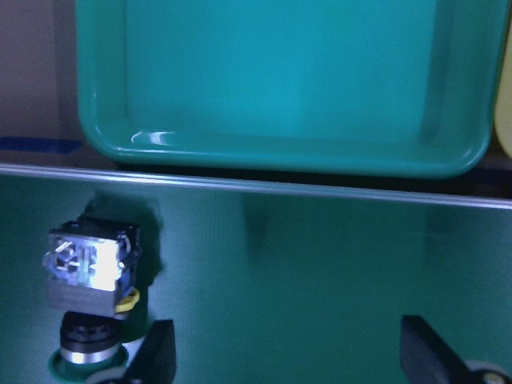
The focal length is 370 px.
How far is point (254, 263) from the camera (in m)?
0.20
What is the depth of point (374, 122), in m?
0.25
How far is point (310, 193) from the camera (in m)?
0.19
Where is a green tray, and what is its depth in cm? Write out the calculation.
Pixel: (374, 87)
Edge pixels: (79, 88), (494, 88)
Span in pixels = 494 − 79 = 415 px
Physical span ≈ 24.9 cm
Depth = focal length × physical span / span in pixels = 370 × 24.9 / 415 = 22.2 cm
